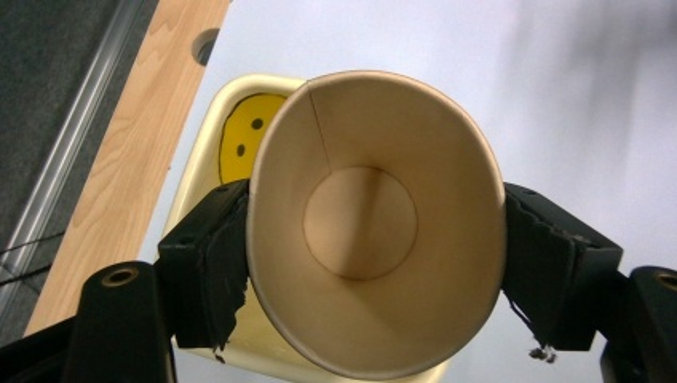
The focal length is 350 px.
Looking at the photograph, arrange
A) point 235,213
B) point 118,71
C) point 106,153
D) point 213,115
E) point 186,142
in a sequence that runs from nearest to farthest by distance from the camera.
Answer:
point 235,213, point 213,115, point 186,142, point 106,153, point 118,71

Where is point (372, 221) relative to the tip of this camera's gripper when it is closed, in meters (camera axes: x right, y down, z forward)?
(0.006, 0.006, 0.047)

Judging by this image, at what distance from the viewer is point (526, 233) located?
79mm

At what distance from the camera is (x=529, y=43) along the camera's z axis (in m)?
0.358

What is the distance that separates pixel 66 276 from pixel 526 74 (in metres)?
0.519

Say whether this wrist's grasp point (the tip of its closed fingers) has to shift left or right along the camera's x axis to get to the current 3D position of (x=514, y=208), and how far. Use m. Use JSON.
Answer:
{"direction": "right", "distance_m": 0.033}

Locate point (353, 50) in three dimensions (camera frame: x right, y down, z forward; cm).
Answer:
(1.6, -15.1, 36.8)

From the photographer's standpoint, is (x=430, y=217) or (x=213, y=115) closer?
(x=430, y=217)

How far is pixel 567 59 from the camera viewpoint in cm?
35.2

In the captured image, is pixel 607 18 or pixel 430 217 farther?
pixel 607 18

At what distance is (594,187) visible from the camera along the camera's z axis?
325 mm

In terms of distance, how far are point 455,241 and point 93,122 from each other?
1316 millimetres

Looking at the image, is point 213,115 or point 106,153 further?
point 106,153

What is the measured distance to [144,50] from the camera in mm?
405

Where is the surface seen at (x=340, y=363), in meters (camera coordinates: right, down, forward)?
(0.001, 0.041, 0.082)

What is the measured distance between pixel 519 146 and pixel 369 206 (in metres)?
0.246

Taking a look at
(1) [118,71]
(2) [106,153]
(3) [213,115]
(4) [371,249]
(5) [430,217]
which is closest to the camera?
(5) [430,217]

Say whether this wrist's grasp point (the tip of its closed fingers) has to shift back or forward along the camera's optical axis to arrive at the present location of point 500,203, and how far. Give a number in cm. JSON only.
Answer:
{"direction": "back", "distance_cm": 2.6}

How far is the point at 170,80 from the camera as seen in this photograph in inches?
15.52

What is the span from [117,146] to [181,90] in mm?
93

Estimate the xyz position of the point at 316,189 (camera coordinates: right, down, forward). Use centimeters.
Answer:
(-1.0, -0.1, 16.3)

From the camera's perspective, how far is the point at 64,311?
34.8 cm

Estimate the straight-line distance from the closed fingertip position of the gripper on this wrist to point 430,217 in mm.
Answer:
35

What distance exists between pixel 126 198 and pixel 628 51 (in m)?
0.542

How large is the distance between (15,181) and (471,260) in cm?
143.7

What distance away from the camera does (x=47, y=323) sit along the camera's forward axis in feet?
1.144

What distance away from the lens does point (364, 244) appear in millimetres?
160
